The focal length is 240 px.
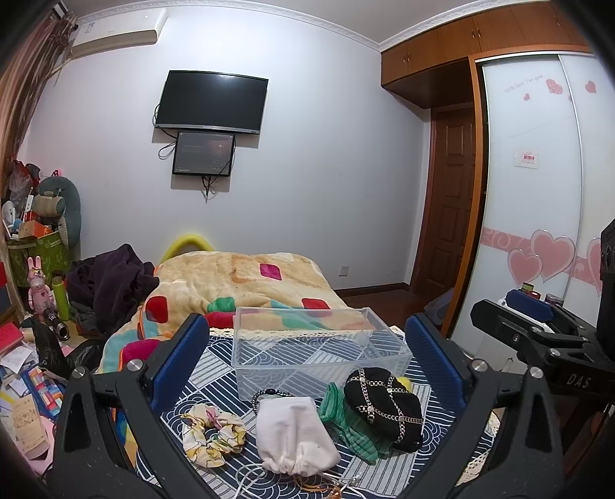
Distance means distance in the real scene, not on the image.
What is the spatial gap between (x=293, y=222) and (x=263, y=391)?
154.2 centimetres

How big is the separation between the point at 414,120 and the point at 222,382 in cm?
258.7

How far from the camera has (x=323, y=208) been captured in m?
1.817

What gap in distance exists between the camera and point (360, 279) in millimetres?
2172

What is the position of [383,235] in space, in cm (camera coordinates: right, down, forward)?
(70.8, -12.4, 214.8)

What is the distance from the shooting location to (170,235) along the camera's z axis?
4.598 feet

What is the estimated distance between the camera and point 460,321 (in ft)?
3.976

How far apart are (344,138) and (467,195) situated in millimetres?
1187

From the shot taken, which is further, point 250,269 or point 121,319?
point 250,269

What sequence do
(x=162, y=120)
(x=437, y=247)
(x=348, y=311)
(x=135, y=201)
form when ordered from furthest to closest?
(x=437, y=247), (x=135, y=201), (x=162, y=120), (x=348, y=311)

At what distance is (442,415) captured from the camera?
0.777 feet

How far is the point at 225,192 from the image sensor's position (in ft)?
4.895

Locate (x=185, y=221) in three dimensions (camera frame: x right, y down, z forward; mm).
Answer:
(-821, -180, 1421)

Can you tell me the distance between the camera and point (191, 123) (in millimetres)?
1210

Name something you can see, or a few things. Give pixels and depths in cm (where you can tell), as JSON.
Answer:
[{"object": "patchwork blanket", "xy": [238, 284], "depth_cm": 76.9}, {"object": "clear plastic bin", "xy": [319, 355]}, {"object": "bead bracelet", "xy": [269, 392]}, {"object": "white drawstring pouch", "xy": [294, 436], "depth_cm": 17.1}, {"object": "blue patterned cloth", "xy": [215, 378], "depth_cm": 28.7}, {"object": "wardrobe doors", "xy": [538, 200]}]

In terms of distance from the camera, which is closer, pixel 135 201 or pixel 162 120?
pixel 162 120

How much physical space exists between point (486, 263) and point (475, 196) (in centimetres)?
39.1

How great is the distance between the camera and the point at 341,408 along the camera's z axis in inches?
9.04
